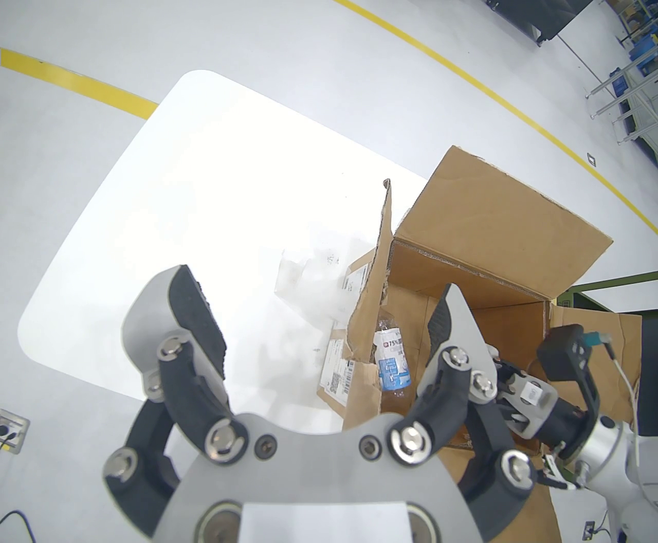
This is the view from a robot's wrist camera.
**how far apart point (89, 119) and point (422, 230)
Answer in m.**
Approx. 1.425 metres

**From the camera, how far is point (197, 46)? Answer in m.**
Approx. 1.181 metres

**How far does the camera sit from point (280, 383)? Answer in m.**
Approx. 0.396 metres

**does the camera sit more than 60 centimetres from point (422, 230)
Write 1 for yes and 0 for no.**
0

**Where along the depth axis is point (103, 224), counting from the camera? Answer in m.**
Approx. 0.369 metres

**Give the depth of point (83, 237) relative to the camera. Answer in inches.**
Approx. 14.1 inches

